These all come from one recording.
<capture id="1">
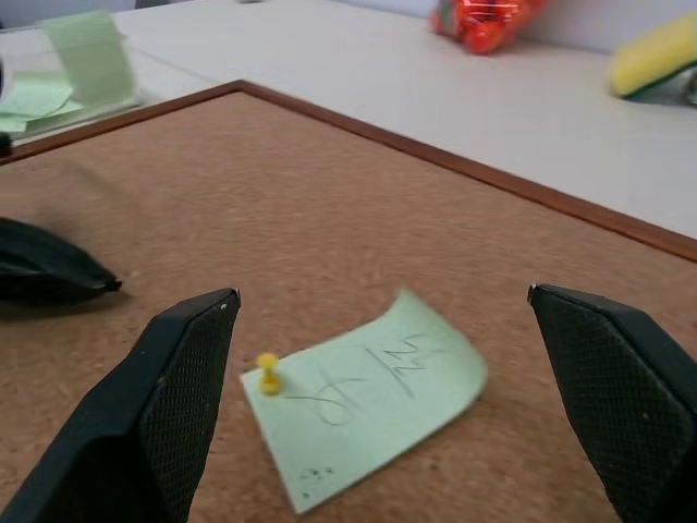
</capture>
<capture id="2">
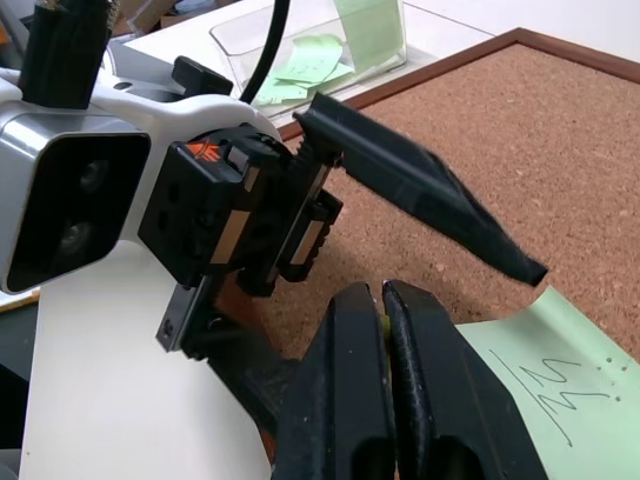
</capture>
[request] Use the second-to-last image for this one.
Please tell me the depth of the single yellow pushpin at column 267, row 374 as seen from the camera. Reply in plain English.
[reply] It's about 14.0 centimeters away.
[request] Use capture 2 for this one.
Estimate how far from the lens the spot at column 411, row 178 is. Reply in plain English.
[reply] Depth: 12.2 centimeters.
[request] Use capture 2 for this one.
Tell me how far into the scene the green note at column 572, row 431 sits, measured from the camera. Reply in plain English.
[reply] The green note at column 572, row 431 sits about 12.4 centimeters away.
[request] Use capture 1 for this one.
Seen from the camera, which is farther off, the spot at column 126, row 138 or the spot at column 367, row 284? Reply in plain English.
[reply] The spot at column 126, row 138 is further away.
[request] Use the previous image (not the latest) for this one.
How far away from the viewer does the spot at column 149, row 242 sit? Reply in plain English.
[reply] Around 20.5 centimeters.
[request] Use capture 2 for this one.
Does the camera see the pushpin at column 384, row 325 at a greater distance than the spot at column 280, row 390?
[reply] No.
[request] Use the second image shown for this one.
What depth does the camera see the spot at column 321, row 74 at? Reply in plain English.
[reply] 38.9 centimeters.
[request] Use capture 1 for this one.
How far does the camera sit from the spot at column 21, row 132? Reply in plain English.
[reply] Approximately 32.0 centimeters.
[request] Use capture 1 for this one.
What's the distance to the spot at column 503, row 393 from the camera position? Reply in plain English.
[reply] It's roughly 14.3 centimeters from the lens.
